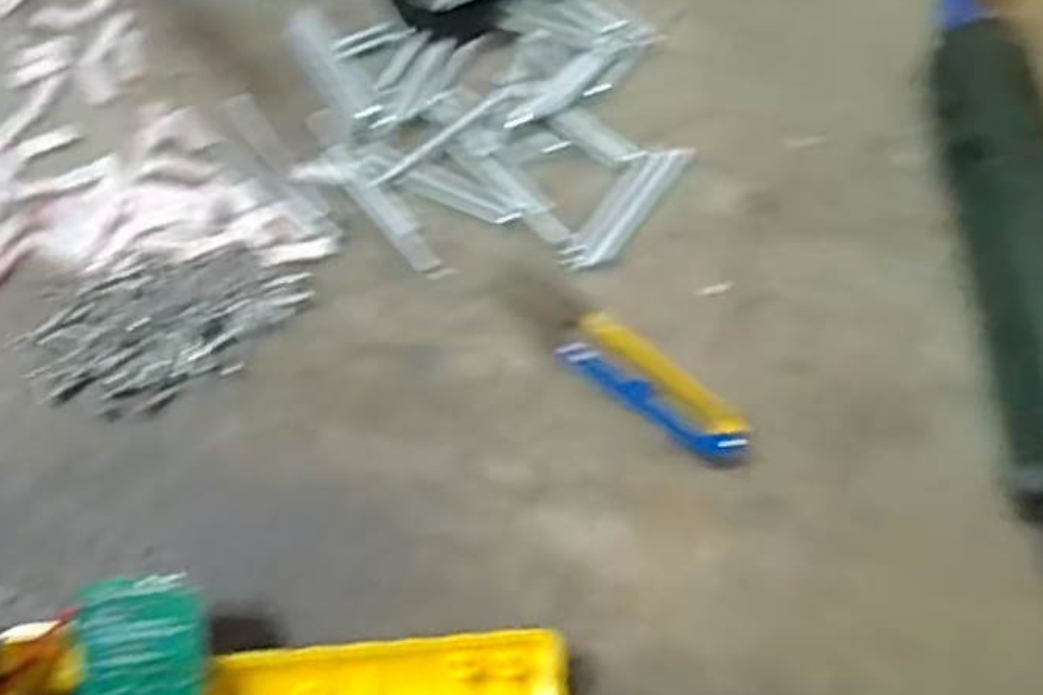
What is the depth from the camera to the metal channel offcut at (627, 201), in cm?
34.1
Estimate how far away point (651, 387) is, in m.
0.31
